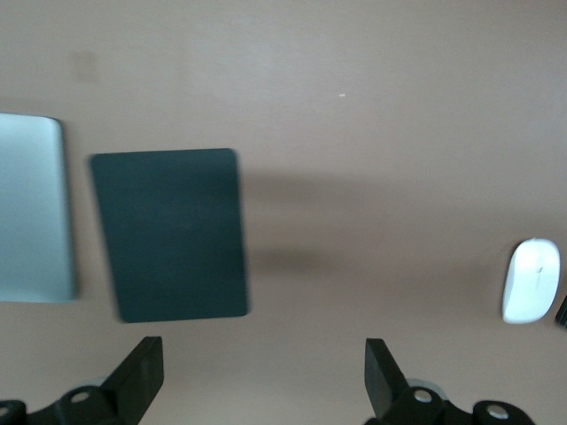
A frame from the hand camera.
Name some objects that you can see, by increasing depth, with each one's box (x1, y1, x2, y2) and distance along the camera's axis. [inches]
- silver laptop: [0, 113, 74, 303]; 15.1 in
- black mouse pad: [90, 149, 248, 322]; 15.4 in
- white computer mouse: [502, 238, 560, 324]; 16.3 in

